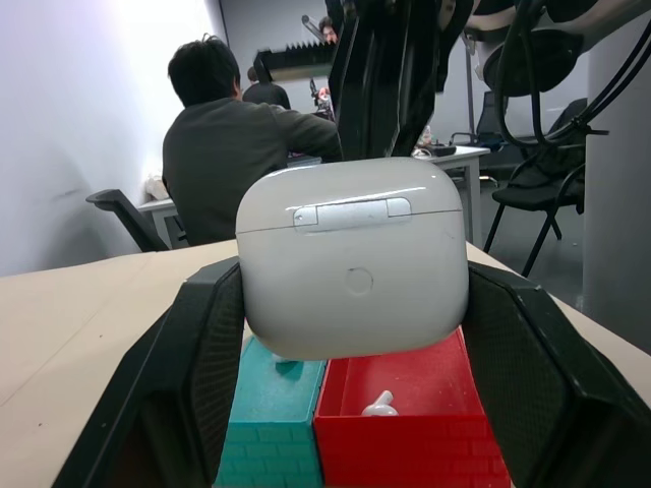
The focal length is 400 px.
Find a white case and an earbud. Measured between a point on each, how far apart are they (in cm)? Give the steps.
White case: at (353, 263), depth ≈ 8.8 cm
Earbud: at (380, 407), depth ≈ 20.5 cm
Gap in the image plane ≈ 8.3 cm
Depth gap = 20.5 − 8.8 = 11.7 cm
Distance = √(gap in the image plane² + depth gap²) = √(8.3² + 11.7²) = 14.3 cm
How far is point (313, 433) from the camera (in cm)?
17.7
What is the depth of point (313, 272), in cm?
8.8
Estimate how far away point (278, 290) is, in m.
0.089
